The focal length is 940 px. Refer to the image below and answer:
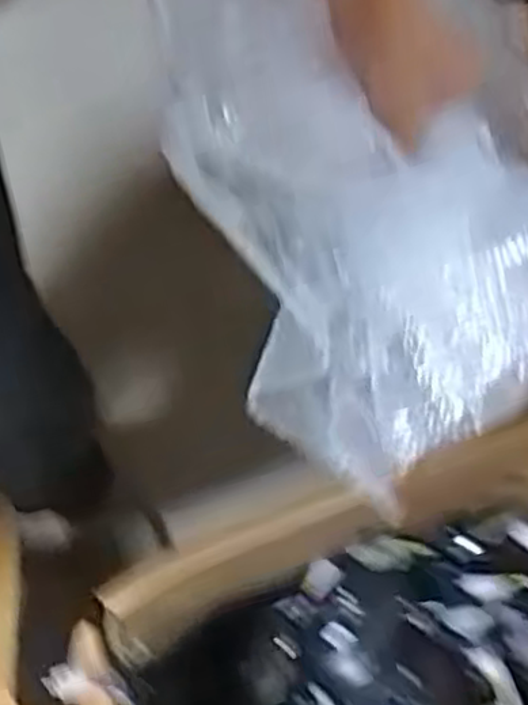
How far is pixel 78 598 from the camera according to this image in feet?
3.443

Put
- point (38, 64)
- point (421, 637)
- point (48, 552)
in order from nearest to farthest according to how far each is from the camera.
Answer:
1. point (421, 637)
2. point (48, 552)
3. point (38, 64)

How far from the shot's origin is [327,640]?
36.79 inches

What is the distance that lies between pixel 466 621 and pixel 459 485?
0.141 meters

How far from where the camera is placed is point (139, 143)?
119.5 cm

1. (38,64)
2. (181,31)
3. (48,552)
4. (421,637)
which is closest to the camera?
(181,31)

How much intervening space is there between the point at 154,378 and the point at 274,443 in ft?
0.595

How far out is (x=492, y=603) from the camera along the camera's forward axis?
3.116 feet

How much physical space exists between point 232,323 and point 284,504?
233 millimetres

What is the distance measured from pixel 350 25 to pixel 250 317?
23.36 inches

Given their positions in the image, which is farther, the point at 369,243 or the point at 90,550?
the point at 90,550

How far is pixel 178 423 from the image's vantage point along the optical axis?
1.184 m

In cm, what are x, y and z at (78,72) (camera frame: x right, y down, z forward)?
(-23.2, -34.2, 119.9)

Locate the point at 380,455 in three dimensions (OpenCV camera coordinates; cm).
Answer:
(8.2, 7.4, 67.0)

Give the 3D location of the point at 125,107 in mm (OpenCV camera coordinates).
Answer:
(-175, -300, 1206)

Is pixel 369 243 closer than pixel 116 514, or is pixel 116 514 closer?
pixel 369 243

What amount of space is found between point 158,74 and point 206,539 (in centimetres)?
57.1

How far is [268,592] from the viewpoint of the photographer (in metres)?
1.085

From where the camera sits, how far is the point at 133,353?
1.204 m

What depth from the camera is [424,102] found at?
62.3 cm

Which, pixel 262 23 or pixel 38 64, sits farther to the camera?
pixel 38 64

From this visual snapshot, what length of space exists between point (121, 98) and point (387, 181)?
0.646 meters

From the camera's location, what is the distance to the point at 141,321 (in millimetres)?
1207
